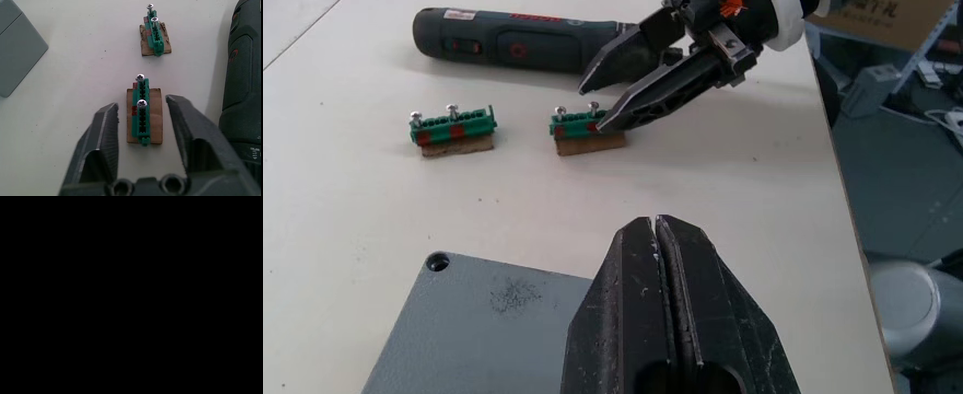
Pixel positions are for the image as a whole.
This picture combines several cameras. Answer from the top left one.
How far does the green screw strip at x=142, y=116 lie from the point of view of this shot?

10.3 cm

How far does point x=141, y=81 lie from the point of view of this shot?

11.4 cm

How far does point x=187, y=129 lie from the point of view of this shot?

6.4 cm

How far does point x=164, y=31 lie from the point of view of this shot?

15.3 cm

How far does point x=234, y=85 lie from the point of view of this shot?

9.7 cm

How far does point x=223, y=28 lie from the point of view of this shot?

15.3 cm

